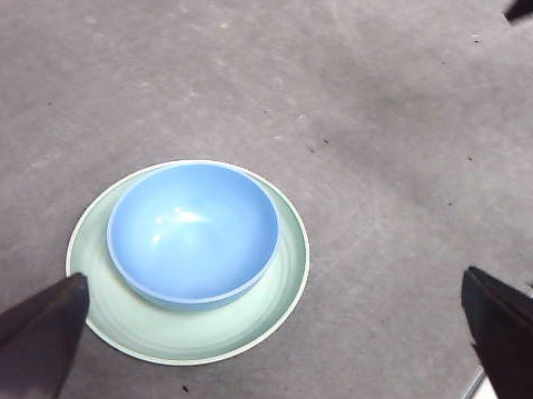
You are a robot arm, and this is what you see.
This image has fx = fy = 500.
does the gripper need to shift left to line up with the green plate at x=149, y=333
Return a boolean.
True
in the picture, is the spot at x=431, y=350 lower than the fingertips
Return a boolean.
True.
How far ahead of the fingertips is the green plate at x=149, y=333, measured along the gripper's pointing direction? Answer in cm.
The green plate at x=149, y=333 is 21.2 cm ahead.
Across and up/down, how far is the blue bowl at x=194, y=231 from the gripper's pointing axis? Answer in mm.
It's 77 mm to the left and 149 mm down.
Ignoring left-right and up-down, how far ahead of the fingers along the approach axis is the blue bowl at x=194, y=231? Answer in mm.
It's 303 mm.
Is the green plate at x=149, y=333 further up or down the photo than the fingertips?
In the photo, the green plate at x=149, y=333 appears further down.
